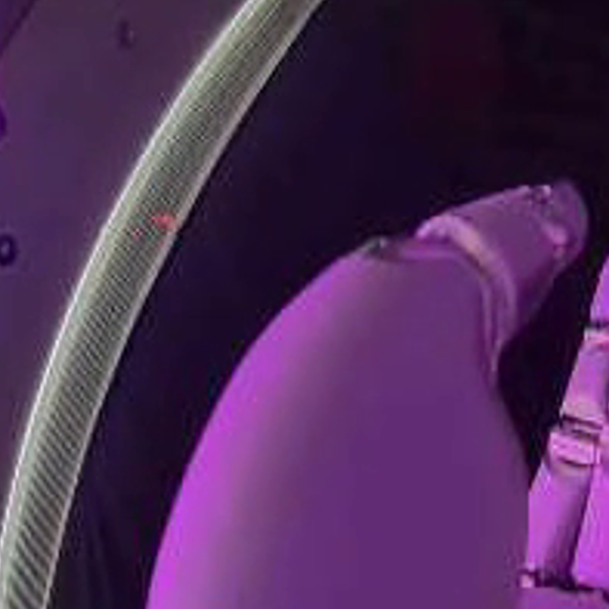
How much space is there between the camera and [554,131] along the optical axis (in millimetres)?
695

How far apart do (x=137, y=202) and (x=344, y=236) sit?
0.588 metres

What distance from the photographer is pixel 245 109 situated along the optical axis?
1266 mm

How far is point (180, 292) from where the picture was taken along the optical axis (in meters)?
1.084

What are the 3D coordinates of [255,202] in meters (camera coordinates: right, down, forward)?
(-0.129, -0.199, 1.066)

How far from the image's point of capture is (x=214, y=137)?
121.1 centimetres

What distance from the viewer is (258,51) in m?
1.267

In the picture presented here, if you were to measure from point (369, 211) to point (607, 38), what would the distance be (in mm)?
628

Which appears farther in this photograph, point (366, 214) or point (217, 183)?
point (217, 183)

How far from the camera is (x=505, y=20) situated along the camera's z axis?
877 mm

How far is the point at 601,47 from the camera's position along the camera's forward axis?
691mm

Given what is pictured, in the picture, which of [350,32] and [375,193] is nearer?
[375,193]

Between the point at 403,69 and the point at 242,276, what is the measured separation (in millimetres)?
562

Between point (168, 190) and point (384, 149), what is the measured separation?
0.596 meters

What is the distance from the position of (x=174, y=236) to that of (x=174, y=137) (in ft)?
0.693

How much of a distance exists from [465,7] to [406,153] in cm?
43.1

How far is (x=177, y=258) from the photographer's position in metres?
1.146

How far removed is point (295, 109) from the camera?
1.147 m

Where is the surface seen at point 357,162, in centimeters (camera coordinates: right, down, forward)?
(10.9, -25.8, 94.3)

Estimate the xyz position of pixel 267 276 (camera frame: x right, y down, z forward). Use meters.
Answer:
(-0.082, -0.048, 0.947)

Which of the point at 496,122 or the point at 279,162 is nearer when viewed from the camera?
the point at 496,122
